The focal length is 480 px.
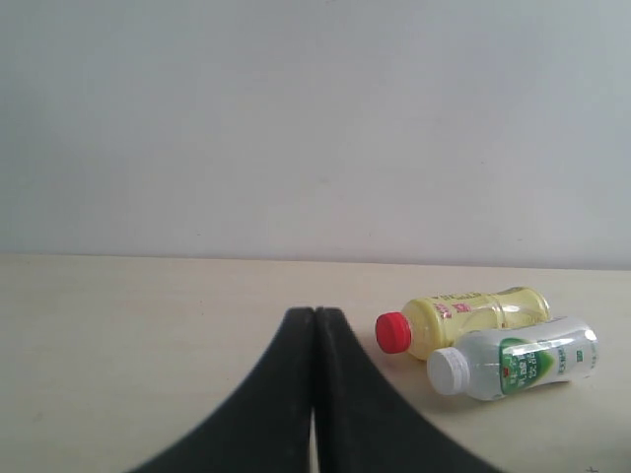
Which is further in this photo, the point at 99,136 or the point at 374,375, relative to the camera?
the point at 99,136

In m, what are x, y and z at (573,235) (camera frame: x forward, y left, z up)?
(0.794, -0.421, -0.033)

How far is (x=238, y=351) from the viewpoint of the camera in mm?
501

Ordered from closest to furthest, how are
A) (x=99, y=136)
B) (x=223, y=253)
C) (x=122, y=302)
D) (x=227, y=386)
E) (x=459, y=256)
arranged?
(x=227, y=386) < (x=122, y=302) < (x=99, y=136) < (x=223, y=253) < (x=459, y=256)

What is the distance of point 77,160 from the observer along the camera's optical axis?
2.083 feet

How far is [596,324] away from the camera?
2.053ft

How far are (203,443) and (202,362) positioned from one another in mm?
441

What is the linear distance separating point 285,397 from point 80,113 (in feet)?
2.066

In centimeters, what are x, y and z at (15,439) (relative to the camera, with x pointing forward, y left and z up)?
(37.0, 22.6, -17.1)

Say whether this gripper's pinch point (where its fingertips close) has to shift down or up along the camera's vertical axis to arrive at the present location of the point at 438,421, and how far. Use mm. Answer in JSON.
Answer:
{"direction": "down", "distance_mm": 151}

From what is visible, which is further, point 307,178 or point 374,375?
point 307,178

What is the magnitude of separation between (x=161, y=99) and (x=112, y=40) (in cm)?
8.4

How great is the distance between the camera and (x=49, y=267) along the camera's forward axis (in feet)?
2.075

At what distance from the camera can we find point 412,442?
0.214ft

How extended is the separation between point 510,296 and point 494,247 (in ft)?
0.809

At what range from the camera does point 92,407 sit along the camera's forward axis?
0.410m

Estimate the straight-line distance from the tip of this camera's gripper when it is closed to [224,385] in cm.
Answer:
36.3

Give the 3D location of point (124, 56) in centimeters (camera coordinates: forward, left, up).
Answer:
(59.8, 23.1, 19.3)

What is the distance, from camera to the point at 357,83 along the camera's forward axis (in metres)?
0.652

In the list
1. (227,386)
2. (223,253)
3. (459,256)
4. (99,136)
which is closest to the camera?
(227,386)

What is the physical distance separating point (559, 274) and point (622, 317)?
12.5 centimetres

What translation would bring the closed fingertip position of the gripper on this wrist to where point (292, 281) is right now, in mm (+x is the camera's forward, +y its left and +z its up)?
(538, 30, -59)

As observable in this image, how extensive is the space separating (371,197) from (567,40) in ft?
1.124

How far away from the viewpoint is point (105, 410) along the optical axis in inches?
16.06

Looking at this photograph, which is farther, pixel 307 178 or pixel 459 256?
pixel 459 256

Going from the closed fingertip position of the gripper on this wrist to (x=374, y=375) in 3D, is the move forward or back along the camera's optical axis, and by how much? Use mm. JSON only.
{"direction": "back", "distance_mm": 34}

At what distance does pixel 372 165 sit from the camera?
2.289 ft
